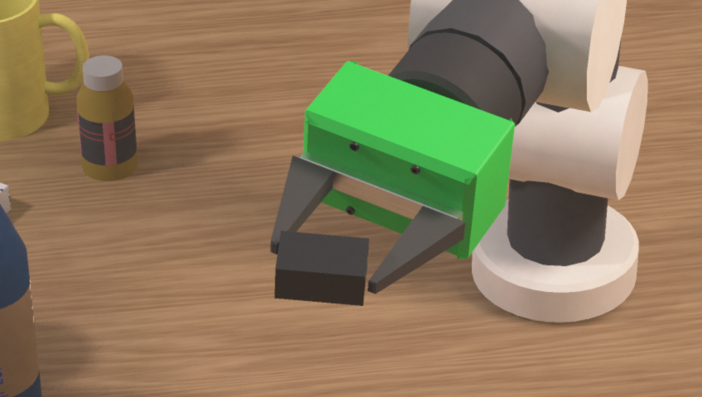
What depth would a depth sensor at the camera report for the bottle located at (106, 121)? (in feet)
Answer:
5.9 feet
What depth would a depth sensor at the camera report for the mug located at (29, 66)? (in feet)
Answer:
6.1 feet
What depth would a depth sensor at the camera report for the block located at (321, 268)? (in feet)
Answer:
3.7 feet
